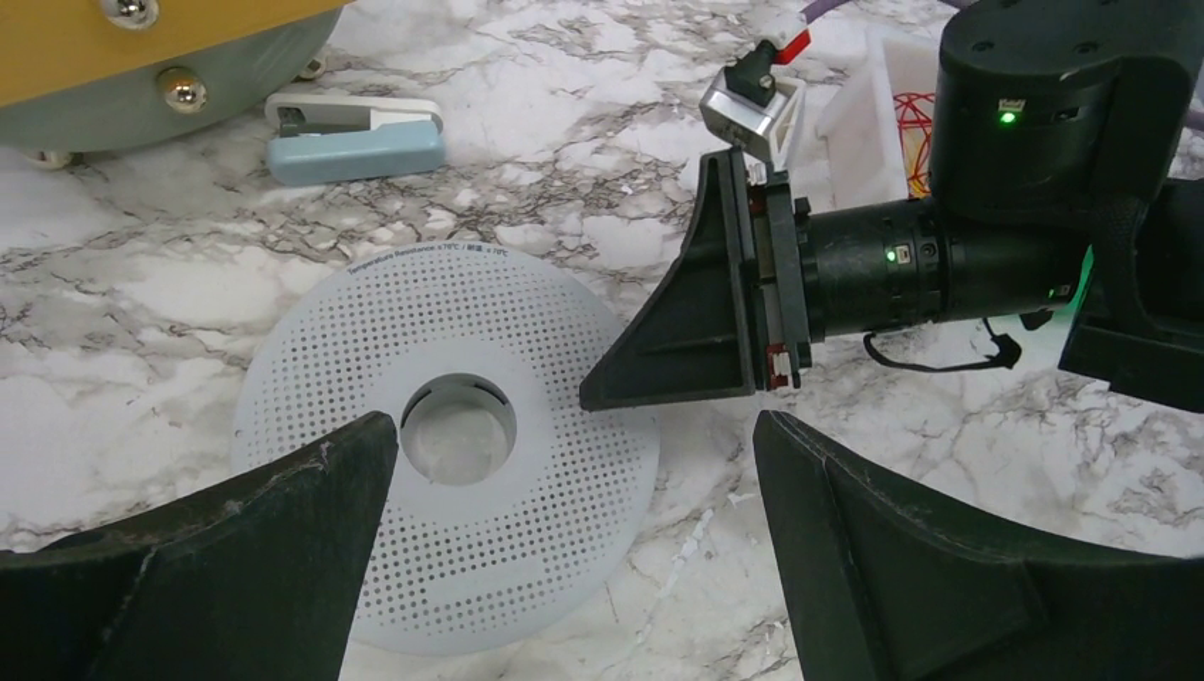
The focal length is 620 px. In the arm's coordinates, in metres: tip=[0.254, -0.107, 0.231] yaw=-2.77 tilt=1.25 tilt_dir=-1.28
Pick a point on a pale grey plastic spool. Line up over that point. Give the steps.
Pale grey plastic spool: at (499, 549)
Going straight down, the gripper lands at: (517, 503)
Error right in the image ≈ -0.007 m
Error up in the image ≈ -0.021 m
Image right, in the arm's axes = (cos(yaw), sin(yaw)) = (cos(-2.77), sin(-2.77)) = (-0.932, -0.363)
Image up, in the arm's axes = (-sin(yaw), cos(yaw)) = (0.363, -0.932)
Move = error right × image right + error up × image up = -0.007 × (-0.932, -0.363) + (-0.021) × (0.363, -0.932) = (-0.001, 0.022) m
Goal = tip + move = (0.254, -0.107) + (-0.001, 0.022) = (0.253, -0.085) m
Distance to move = √((-0.001)² + 0.022²) = 0.022 m
Lined up to begin with (within 0.02 m)? 0.022 ≥ 0.02, so no
